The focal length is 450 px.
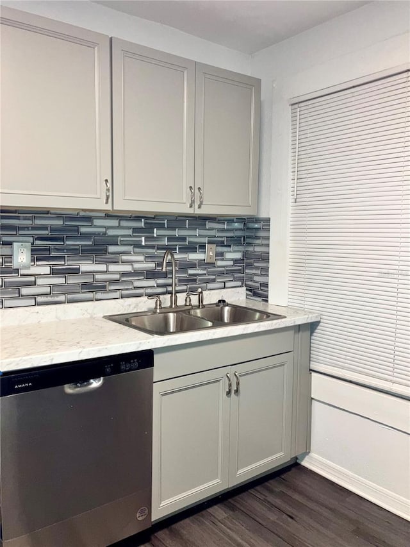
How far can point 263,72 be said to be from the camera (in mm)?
2861

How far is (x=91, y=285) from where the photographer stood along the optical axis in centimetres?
237

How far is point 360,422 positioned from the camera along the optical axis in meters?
2.39

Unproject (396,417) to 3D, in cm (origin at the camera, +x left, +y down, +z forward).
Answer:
(-94, 71, 221)

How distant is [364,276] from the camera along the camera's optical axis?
2352 mm

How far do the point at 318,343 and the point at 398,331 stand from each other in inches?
19.9

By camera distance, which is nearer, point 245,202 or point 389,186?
point 389,186

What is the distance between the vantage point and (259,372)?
7.70 ft

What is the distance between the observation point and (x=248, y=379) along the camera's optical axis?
2293 mm

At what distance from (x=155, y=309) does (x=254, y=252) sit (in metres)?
0.84

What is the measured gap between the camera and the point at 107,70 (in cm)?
202

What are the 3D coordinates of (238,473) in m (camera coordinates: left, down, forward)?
(-0.17, 1.02, 2.29)

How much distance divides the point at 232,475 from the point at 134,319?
3.06ft

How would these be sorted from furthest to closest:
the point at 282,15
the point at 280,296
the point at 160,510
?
the point at 280,296 → the point at 282,15 → the point at 160,510

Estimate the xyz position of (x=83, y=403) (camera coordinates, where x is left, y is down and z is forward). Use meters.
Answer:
(0.47, 0.50, 1.73)

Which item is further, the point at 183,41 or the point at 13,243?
the point at 183,41

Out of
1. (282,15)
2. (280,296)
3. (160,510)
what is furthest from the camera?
(280,296)

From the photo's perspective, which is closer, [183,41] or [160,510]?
[160,510]

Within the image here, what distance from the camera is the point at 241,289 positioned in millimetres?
3047

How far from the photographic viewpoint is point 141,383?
1876 mm

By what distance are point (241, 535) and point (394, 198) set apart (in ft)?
5.70

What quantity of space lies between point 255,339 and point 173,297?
56 cm

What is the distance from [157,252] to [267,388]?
981 mm
